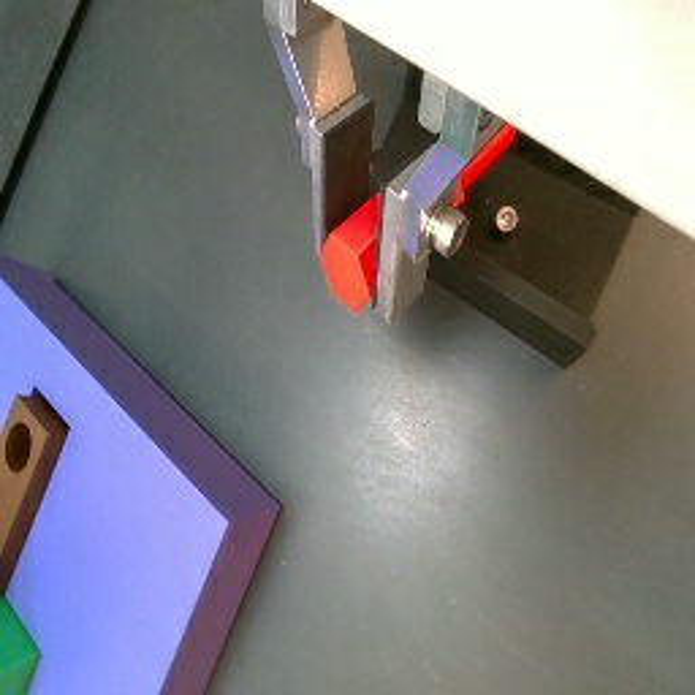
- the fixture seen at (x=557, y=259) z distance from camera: 0.193 m.
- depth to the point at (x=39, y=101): 0.339 m.
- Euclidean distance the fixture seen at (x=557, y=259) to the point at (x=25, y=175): 0.383 m.
